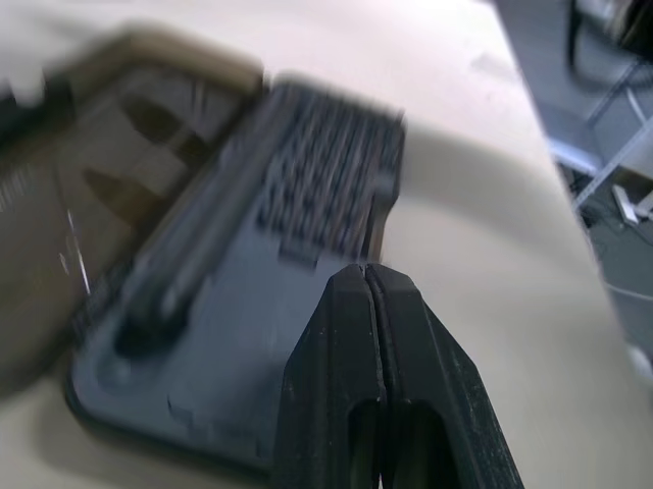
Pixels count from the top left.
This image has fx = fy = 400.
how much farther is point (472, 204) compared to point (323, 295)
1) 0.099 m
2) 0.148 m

2) 0.148 m

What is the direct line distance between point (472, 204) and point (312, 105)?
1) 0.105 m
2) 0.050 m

1) 0.105 m

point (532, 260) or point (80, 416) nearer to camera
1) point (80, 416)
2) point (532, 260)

1) point (80, 416)

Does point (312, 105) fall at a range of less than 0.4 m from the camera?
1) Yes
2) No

1) Yes

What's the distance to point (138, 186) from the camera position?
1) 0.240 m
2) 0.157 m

2) 0.157 m

